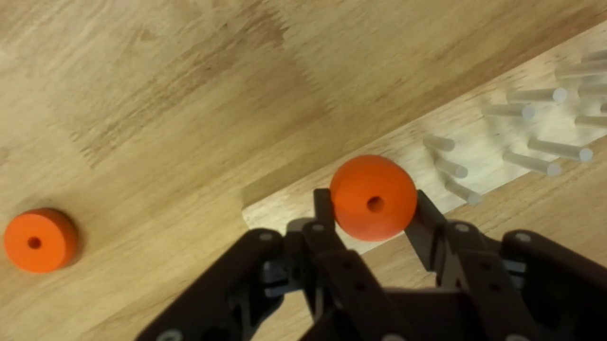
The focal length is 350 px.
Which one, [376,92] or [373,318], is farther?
[376,92]

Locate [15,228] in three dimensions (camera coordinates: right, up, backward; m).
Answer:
(-0.161, -0.031, -0.194)

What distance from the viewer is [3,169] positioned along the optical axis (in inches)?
7.82

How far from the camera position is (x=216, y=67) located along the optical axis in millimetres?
188

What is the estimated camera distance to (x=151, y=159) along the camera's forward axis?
0.197m

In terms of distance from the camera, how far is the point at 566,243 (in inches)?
8.03

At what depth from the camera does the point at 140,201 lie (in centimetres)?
20.2

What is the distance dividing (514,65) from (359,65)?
82mm

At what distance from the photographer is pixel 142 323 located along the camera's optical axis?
21.6 cm

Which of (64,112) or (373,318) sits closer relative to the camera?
(373,318)

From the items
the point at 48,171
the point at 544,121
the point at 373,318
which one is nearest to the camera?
the point at 373,318

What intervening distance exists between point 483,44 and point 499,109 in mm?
40

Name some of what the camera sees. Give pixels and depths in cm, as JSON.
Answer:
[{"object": "orange disc", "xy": [364, 179], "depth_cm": 14.7}, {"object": "wooden rack", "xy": [280, 203], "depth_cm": 18.9}]

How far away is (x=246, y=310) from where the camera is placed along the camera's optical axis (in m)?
0.100

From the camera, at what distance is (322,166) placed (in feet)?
0.647

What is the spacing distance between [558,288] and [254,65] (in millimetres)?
162

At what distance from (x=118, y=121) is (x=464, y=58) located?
0.192 meters

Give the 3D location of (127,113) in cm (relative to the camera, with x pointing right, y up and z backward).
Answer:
(-9.8, 3.3, -19.3)
